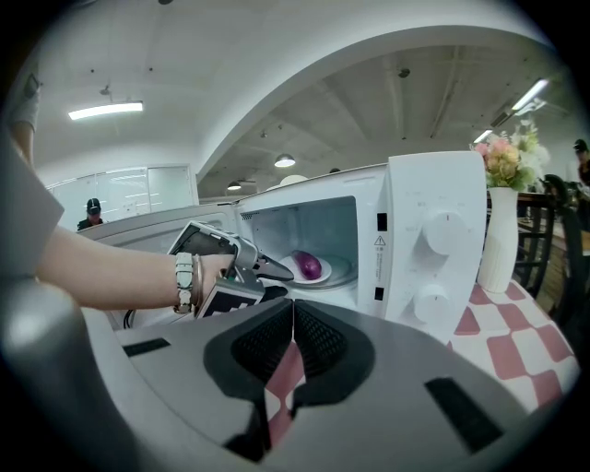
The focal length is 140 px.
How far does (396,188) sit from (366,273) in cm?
11.9

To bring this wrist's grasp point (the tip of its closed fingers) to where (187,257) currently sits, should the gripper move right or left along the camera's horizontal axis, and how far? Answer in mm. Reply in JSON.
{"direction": "left", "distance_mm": 107}

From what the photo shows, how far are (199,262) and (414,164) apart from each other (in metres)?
0.235

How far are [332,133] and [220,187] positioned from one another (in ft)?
13.821

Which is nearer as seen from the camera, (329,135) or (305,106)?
(305,106)

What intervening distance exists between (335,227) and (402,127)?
4922mm

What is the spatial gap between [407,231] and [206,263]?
211 mm

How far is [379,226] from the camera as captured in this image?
0.157 metres

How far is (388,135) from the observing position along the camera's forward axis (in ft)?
11.303

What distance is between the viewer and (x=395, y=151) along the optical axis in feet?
11.778

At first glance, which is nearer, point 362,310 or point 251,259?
point 251,259

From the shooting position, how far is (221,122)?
63.60 inches

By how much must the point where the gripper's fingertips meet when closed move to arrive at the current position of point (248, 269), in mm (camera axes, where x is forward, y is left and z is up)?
(54, 52, 11)

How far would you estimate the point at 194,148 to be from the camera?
2402 mm

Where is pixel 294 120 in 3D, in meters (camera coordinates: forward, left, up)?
(2.878, 0.068, 2.827)

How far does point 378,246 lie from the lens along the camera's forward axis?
163 mm

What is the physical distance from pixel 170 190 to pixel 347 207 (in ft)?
11.299

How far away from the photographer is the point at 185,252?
16.5 centimetres

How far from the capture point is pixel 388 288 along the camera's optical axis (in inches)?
5.70

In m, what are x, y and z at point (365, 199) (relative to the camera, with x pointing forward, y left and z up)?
(0.161, -0.085, 0.044)

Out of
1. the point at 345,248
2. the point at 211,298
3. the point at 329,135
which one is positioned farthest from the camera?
the point at 329,135

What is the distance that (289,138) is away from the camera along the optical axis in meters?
3.622

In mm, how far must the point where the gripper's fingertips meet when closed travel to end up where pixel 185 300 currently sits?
105

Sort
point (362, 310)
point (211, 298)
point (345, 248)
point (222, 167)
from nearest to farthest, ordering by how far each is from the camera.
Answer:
1. point (211, 298)
2. point (362, 310)
3. point (345, 248)
4. point (222, 167)

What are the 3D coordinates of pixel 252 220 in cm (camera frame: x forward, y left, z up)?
(36.8, 12.3, 3.8)

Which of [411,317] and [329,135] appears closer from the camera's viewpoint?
[411,317]

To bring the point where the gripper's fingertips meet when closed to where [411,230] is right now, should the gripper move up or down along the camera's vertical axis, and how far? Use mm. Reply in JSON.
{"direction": "up", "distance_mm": 57}
